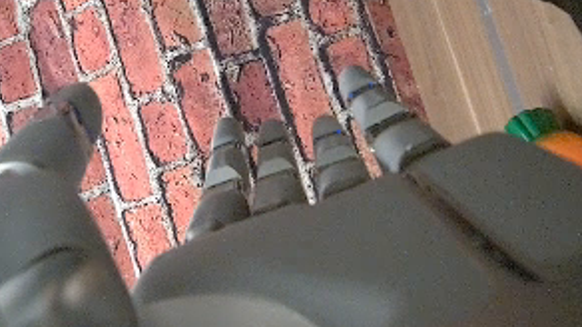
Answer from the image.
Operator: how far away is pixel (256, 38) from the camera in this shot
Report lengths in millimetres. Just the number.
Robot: 608
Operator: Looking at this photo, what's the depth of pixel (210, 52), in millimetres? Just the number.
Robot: 604
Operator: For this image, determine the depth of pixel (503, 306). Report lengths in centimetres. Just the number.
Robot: 6.3
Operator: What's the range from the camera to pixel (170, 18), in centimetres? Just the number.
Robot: 59.8
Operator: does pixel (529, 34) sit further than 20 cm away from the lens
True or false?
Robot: True.
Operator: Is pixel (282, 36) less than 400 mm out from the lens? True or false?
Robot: False.
